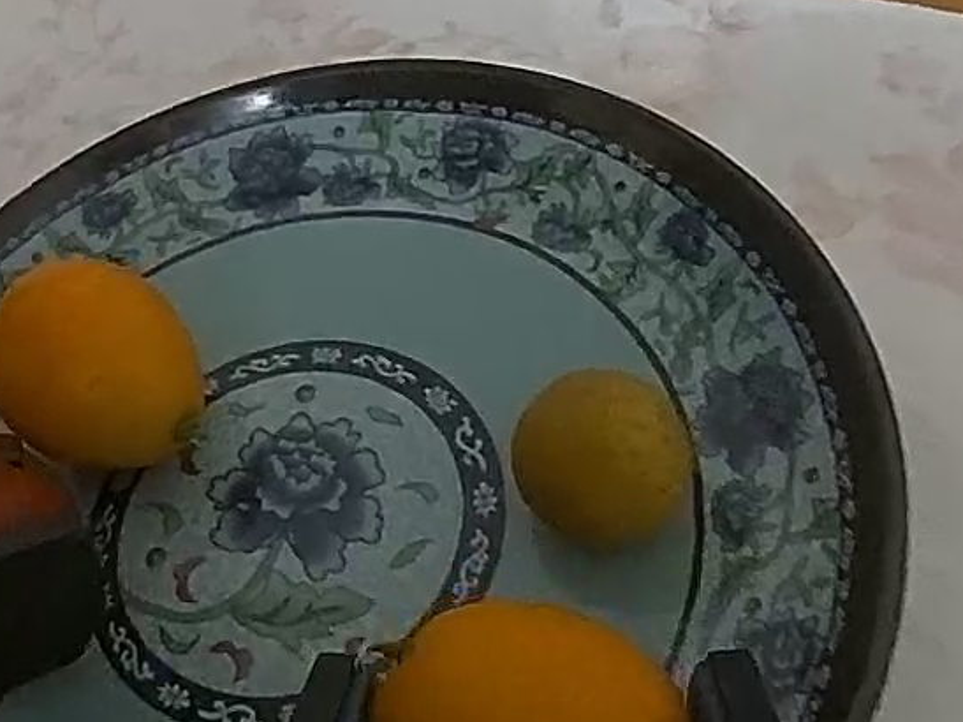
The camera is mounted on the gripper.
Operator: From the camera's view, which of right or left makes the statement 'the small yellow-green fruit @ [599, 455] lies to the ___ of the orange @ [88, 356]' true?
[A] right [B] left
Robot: A
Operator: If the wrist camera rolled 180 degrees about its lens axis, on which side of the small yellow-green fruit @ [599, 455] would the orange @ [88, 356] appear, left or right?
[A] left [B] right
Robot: B
